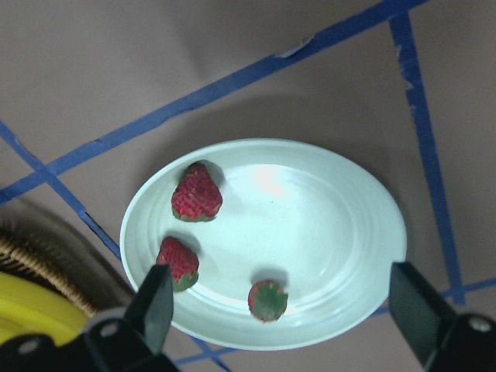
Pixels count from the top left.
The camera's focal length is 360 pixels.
Which direction, left or right, aligns the end effector with the strawberry near 174,253?
=> left
How far is the strawberry near 174,253 beyond where the jaws currently end, along the gripper axis in inches? Number only.
=> 3.6
